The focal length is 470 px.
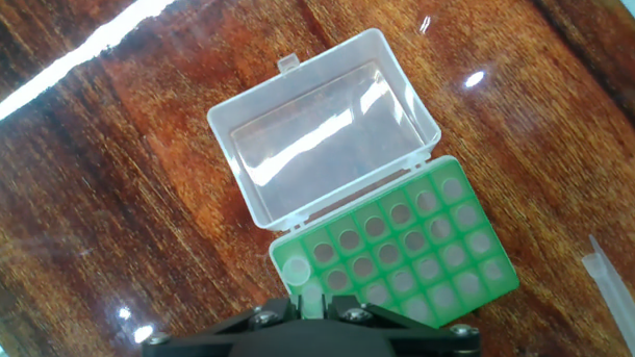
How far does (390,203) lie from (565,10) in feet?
0.90

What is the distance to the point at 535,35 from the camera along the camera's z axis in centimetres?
41.1

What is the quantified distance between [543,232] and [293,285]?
253 millimetres

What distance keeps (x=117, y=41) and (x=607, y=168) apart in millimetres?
439

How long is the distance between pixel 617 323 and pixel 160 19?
47.5cm

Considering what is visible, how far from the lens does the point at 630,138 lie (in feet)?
1.35

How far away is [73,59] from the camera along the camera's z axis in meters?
0.41

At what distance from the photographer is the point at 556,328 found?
40.9 cm

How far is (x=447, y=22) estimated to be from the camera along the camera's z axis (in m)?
0.41

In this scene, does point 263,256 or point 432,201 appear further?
point 263,256

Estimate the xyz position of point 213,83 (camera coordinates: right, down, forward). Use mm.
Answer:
(-90, -82, 408)

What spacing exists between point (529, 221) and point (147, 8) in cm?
37.8

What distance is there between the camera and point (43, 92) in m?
0.41

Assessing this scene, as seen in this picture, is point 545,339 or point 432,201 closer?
point 432,201

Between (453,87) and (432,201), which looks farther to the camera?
(453,87)

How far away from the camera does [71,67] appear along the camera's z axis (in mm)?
407

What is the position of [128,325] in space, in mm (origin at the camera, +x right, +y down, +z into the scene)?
(-161, 125, 405)

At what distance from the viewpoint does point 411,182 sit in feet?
0.90

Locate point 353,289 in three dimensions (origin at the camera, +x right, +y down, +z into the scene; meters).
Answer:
(0.021, 0.064, 0.271)

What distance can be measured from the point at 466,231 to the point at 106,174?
0.30m

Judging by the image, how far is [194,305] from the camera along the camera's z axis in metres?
0.41
